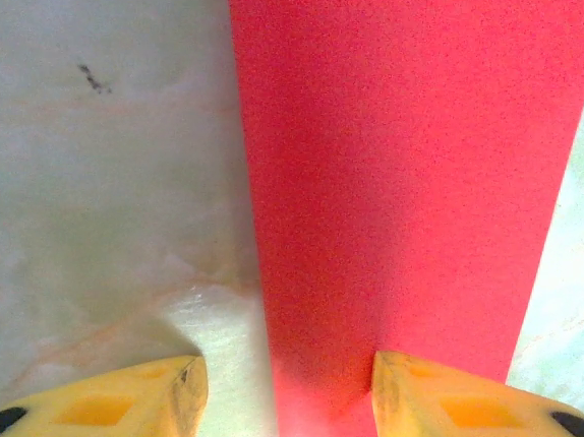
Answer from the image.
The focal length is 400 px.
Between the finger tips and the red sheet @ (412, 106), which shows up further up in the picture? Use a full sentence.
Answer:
In the picture, the red sheet @ (412, 106) appears further up.
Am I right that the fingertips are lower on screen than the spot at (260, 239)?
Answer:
Yes.
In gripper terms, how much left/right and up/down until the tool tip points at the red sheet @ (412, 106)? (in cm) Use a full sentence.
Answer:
The offset is 3 cm to the right and 5 cm up.
